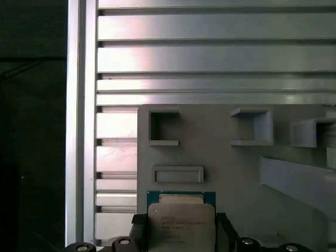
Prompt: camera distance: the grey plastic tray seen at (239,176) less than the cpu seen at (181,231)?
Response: No

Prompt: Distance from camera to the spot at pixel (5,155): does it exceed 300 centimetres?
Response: No

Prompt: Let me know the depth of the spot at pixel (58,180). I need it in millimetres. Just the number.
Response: 1119

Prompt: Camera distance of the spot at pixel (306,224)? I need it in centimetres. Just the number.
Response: 26.3

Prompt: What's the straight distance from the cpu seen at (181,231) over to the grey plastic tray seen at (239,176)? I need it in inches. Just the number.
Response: 5.6

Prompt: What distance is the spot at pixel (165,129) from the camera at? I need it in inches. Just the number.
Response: 10.8

